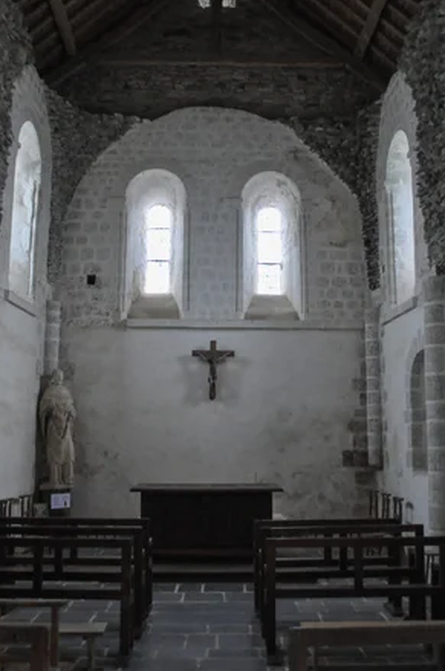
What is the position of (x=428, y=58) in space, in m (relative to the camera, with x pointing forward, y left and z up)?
(10.28, -2.59, 3.47)

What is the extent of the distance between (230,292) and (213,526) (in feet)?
14.5

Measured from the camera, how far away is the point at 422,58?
34.1 feet

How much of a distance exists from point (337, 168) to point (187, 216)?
2614 millimetres

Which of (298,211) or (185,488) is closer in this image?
(185,488)

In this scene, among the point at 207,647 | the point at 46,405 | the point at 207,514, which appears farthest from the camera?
the point at 46,405

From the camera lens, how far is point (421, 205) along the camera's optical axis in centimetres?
1063

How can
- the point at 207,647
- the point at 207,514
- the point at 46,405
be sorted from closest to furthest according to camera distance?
the point at 207,647 → the point at 207,514 → the point at 46,405

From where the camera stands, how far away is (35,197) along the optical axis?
12902 mm

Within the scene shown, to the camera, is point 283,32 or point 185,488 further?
point 283,32

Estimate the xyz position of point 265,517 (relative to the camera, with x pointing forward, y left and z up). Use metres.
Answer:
(10.37, -0.53, -2.25)

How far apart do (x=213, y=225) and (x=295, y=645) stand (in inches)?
422

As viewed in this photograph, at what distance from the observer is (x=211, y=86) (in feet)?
45.1

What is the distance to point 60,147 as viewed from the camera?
1331 centimetres

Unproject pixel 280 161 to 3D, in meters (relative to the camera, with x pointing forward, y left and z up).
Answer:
(13.76, -0.97, 2.91)

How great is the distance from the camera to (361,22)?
1240 cm

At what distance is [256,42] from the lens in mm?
13725

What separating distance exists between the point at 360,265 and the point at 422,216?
3.03 metres

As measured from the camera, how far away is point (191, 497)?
1031 centimetres

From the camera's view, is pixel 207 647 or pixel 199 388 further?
pixel 199 388

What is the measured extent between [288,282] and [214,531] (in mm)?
5086

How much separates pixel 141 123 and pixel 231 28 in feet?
7.22

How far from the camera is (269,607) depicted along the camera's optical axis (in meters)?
6.45
